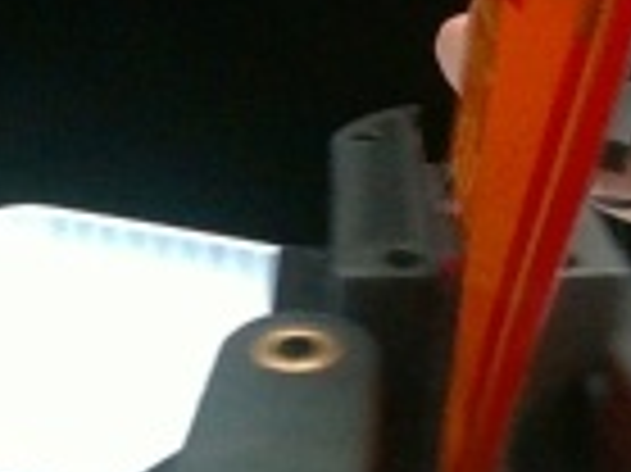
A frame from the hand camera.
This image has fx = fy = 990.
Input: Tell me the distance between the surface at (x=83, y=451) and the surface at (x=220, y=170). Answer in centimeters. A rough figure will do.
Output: roughly 95 cm
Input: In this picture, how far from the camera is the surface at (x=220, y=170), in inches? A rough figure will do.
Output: roughly 55 in
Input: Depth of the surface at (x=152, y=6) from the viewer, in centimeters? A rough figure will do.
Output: roughly 132 cm
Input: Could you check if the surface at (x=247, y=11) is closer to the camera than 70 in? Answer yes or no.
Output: yes
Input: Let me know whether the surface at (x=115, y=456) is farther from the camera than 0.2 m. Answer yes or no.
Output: yes
